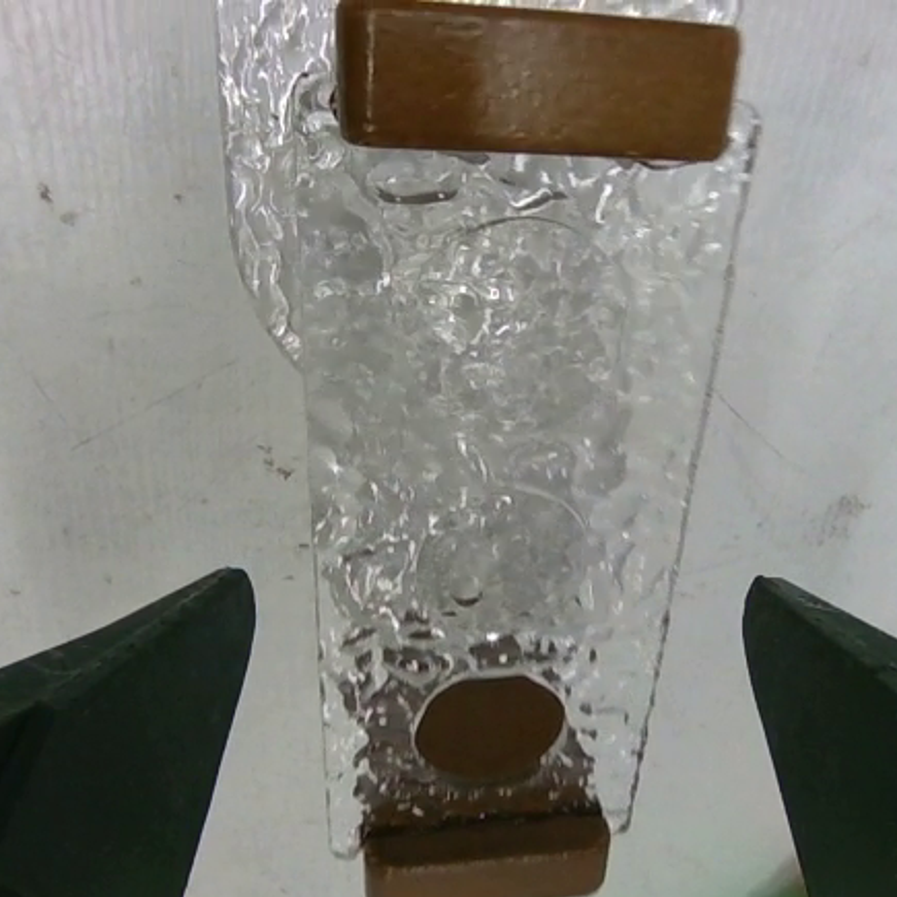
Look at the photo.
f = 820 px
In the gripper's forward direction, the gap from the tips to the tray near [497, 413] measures 2.1 centimeters.
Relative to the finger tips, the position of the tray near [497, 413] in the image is higher.
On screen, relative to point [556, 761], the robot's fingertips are higher.
